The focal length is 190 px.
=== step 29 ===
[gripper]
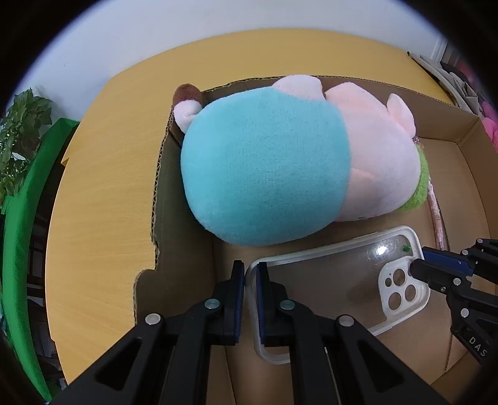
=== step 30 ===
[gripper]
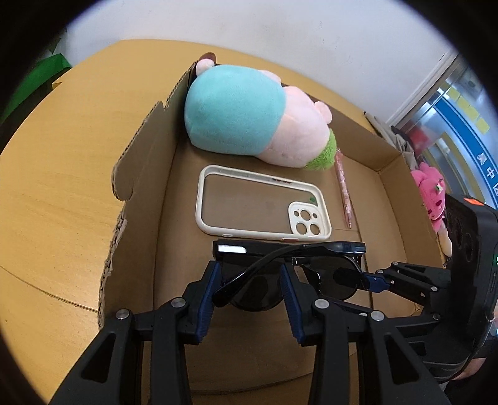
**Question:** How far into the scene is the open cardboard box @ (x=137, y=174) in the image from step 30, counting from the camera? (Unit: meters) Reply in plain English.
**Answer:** It's about 0.095m away.

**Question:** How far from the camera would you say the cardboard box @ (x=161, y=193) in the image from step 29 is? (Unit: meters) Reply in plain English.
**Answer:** Its depth is about 0.101m.

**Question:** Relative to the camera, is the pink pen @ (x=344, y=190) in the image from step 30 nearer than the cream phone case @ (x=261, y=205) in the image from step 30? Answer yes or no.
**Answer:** No

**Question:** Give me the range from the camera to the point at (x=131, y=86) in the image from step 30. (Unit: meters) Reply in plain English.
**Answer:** The depth is 0.235m.

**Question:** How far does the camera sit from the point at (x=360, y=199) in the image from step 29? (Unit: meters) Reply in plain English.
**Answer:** That's 0.096m.

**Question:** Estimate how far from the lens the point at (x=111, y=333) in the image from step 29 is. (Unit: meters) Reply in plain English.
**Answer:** Depth: 0.149m.

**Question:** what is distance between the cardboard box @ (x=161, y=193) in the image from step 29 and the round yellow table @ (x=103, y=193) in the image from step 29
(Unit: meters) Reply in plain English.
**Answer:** About 0.194m apart.

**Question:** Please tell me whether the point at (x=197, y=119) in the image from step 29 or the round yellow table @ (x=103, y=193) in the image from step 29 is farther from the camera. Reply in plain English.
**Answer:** The round yellow table @ (x=103, y=193) in the image from step 29 is the more distant one.

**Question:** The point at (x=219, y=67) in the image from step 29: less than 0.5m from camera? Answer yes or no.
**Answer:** Yes

